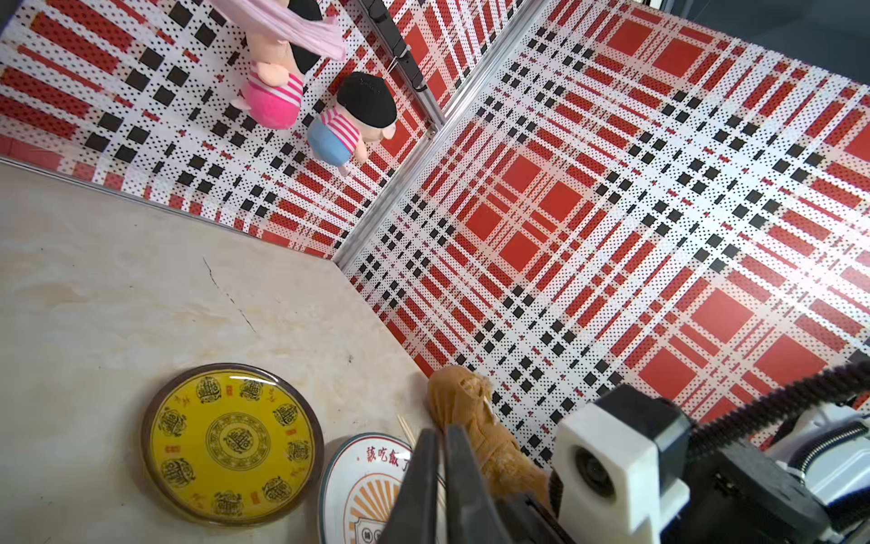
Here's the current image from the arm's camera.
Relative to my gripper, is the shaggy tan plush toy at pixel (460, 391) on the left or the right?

right

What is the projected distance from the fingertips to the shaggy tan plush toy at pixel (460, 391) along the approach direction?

around 28 cm

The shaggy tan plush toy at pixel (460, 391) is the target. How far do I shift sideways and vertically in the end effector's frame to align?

right by 3 cm, down by 29 cm

